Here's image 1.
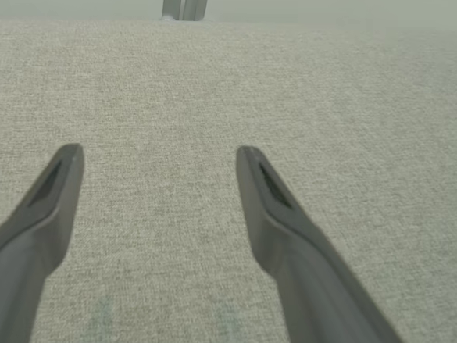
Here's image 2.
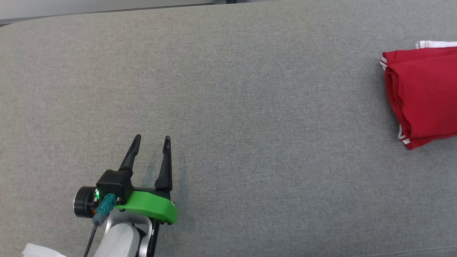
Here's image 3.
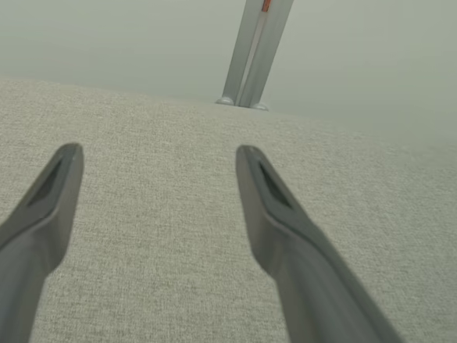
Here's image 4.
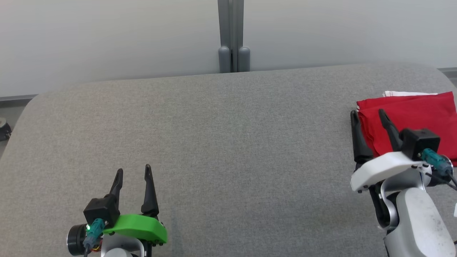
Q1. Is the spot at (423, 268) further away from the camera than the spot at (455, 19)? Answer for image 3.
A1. no

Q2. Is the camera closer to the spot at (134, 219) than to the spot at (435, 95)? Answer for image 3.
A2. yes

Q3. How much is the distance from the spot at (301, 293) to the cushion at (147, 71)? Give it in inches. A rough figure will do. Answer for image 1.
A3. approx. 9 in

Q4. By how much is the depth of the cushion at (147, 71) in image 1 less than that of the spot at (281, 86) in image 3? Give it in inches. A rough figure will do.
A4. 20 in

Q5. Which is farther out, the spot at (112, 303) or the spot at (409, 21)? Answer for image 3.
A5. the spot at (409, 21)

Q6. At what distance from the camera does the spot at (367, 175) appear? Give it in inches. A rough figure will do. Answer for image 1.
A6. approx. 9 in

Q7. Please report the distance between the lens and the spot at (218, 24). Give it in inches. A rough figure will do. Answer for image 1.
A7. approx. 14 in

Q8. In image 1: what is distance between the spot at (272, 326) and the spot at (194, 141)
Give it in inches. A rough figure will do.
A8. approx. 4 in

